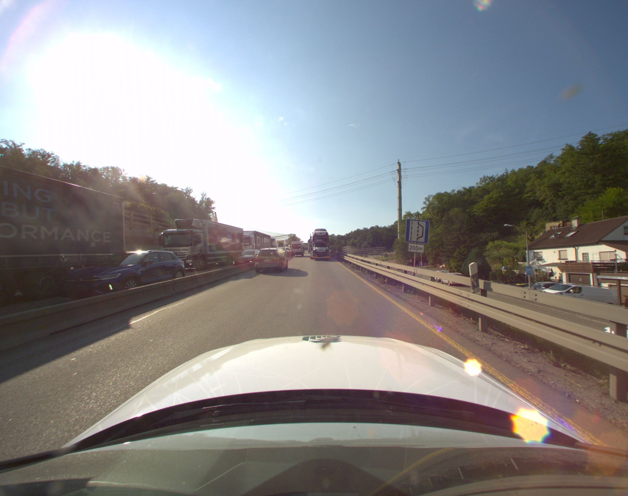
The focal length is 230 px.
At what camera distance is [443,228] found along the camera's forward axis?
239 feet

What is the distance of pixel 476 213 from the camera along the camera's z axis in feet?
243

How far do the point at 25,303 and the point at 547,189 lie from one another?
270 ft

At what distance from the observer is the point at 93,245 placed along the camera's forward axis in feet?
30.6

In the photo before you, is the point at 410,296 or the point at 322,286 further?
the point at 322,286

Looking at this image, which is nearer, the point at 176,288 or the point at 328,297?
the point at 328,297

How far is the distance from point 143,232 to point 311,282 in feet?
66.3

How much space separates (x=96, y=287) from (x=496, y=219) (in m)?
90.2

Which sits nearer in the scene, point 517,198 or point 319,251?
point 319,251

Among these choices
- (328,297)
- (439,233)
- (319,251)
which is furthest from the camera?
(439,233)

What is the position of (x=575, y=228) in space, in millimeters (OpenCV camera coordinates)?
(34188, -2424, 31248)

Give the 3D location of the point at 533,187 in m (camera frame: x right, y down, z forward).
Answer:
(61.23, -16.69, 67.02)

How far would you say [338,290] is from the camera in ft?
27.7

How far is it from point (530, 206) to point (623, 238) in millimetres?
54102

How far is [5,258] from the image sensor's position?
6.70 metres

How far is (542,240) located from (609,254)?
10.8 meters

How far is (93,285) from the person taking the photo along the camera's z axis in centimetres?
699

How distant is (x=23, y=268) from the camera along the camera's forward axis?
704 cm

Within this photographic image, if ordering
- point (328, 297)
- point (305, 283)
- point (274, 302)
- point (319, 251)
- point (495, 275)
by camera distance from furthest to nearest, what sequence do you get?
point (495, 275), point (319, 251), point (305, 283), point (328, 297), point (274, 302)

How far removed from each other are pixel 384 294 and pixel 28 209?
11.4m

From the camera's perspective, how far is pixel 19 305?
695cm

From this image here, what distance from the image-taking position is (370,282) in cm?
1014

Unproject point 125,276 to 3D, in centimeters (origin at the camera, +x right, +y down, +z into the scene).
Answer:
(-611, 92, 744)
